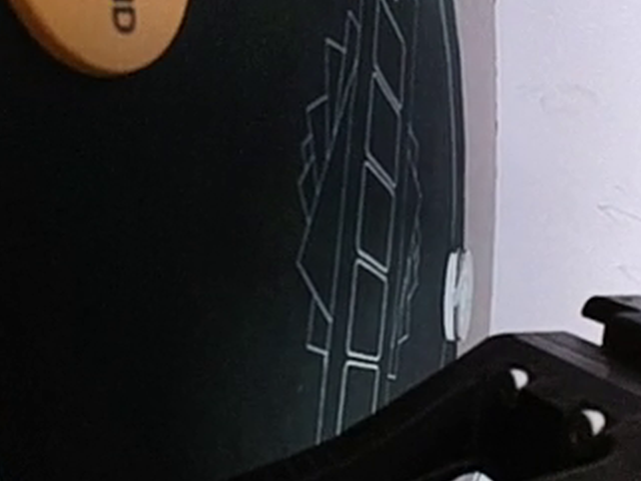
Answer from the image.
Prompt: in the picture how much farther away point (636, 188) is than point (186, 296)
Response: 24.5 in

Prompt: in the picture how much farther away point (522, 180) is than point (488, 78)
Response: 5.5 in

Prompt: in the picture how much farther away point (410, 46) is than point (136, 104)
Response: 7.7 in

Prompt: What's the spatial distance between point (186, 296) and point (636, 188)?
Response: 29.3 in

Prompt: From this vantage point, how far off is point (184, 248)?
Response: 4.9 in

